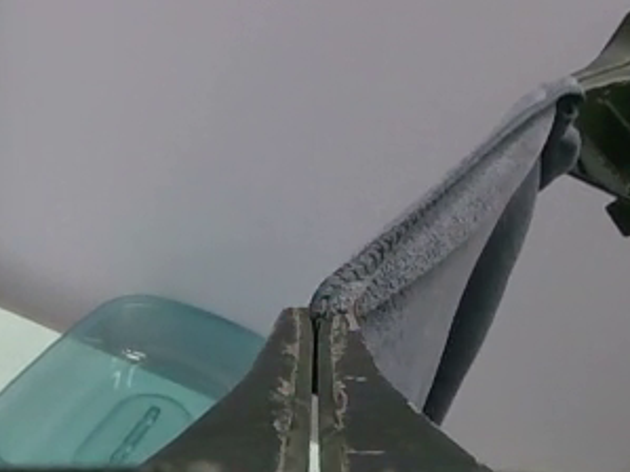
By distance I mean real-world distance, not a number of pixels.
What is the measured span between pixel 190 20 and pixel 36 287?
0.465m

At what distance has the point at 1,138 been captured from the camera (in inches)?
42.70

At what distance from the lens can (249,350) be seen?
1.071 m

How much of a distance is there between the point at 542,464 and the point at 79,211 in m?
0.677

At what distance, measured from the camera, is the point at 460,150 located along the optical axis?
89.9cm

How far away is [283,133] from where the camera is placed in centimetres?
95.9

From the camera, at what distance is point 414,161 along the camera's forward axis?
0.921 meters

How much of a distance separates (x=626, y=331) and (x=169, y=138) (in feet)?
1.900

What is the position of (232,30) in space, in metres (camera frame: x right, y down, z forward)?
(-0.092, -0.232, 0.927)

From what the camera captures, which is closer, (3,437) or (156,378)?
(3,437)

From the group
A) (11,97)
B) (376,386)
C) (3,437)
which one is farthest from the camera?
(11,97)

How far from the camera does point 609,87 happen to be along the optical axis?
0.419m

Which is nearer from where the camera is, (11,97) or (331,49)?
(331,49)

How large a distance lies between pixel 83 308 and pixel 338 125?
1.552 ft

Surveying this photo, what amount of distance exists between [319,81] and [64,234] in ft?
1.418

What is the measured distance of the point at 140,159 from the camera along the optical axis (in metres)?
1.035

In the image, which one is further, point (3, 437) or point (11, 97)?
point (11, 97)

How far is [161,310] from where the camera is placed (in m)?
1.094

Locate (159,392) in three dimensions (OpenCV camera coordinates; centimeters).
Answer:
(-19.7, 19.9, 104.8)

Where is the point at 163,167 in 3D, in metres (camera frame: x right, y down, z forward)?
(-0.189, -0.086, 1.030)

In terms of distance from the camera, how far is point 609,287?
2.925 ft

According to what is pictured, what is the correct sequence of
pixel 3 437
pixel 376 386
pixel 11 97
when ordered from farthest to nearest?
1. pixel 11 97
2. pixel 3 437
3. pixel 376 386

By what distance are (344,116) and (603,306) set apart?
355mm
